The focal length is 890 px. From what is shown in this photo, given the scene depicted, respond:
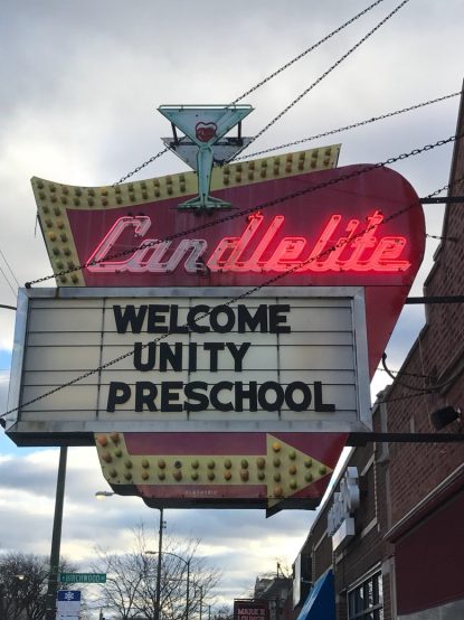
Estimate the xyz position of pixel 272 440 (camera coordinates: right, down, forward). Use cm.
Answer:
(32, 105, 720)

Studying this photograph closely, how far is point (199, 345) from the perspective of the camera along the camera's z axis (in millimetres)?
7705

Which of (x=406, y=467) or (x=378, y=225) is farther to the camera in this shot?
(x=406, y=467)

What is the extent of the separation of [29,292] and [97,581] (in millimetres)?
10747

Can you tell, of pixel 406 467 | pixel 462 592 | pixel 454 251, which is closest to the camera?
pixel 462 592

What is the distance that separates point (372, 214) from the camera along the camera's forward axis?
7.80 metres

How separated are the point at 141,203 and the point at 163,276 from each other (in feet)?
2.44

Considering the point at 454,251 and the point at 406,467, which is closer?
the point at 454,251

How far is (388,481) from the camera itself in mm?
11669

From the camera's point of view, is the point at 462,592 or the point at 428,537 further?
the point at 428,537

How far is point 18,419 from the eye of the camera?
24.6 ft

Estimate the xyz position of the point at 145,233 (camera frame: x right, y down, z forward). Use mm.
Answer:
(-789, -702, 8114)

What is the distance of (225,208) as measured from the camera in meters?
8.05

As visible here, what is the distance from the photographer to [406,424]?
10.3 meters

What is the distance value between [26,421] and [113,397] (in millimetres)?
763

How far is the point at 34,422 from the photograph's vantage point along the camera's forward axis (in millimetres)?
7516

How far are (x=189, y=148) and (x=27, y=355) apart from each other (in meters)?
2.41

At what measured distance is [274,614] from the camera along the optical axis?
5698cm

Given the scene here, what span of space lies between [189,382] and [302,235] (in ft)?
5.43

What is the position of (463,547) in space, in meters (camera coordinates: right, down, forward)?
(1.85, 1.90, 7.17)

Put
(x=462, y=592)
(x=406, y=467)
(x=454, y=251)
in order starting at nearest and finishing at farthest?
(x=462, y=592)
(x=454, y=251)
(x=406, y=467)

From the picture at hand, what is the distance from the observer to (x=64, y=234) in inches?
319

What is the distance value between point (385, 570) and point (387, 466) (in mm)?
1320
